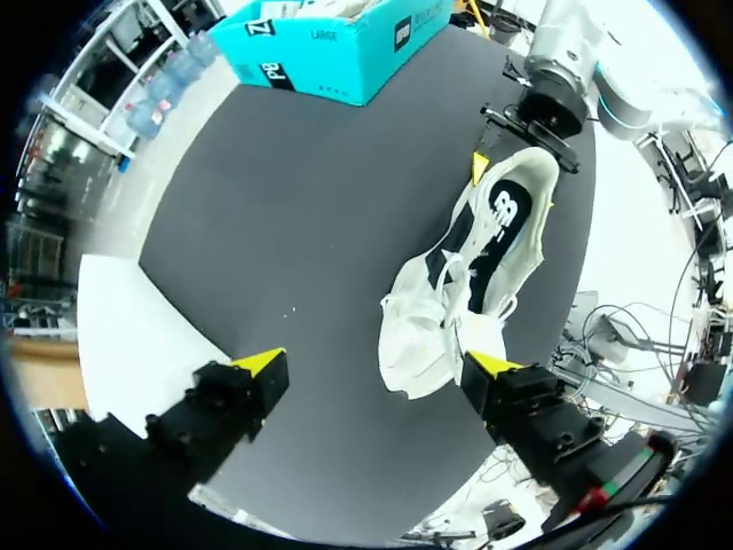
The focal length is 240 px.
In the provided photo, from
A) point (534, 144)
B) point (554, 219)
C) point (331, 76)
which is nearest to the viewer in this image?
point (534, 144)

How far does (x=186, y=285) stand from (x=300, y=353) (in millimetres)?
217

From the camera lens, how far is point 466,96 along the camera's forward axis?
0.969 ft

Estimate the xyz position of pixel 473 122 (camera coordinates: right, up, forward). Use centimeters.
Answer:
(15.4, 22.3, 29.1)

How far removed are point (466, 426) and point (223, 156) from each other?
1.790ft

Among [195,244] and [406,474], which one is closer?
[406,474]

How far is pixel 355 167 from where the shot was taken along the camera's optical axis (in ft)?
0.960

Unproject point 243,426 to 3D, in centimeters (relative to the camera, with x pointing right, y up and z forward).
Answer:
(-4.4, -5.3, 6.1)

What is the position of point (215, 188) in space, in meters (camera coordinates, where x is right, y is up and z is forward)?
(-0.242, 0.127, 0.304)

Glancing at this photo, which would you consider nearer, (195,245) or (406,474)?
(406,474)

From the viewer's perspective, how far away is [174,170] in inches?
12.46

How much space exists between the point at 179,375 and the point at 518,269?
36.0cm

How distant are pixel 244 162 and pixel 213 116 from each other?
0.576 ft

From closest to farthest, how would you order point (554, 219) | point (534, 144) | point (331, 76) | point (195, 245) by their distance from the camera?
point (534, 144), point (331, 76), point (554, 219), point (195, 245)

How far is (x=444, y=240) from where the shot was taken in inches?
9.65

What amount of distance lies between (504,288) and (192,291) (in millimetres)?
406

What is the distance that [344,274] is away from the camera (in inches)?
11.14

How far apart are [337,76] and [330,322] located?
0.323 m

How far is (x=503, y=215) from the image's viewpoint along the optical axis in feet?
0.785

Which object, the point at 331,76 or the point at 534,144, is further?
the point at 331,76

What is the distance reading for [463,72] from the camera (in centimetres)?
30.1

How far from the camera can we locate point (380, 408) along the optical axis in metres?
0.268

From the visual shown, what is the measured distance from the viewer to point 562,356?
79.0 cm
